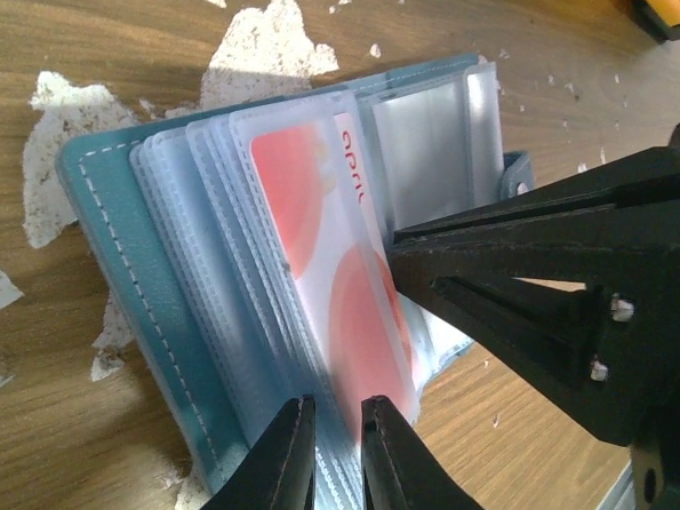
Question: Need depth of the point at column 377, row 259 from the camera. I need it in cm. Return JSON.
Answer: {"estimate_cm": 12}

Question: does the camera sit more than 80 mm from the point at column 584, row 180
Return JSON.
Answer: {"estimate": true}

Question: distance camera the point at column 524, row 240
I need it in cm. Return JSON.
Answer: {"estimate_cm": 10}

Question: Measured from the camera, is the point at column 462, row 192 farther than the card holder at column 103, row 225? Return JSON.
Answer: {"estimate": true}

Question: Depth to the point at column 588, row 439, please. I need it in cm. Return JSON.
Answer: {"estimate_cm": 27}

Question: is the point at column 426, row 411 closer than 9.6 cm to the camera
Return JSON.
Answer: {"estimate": false}

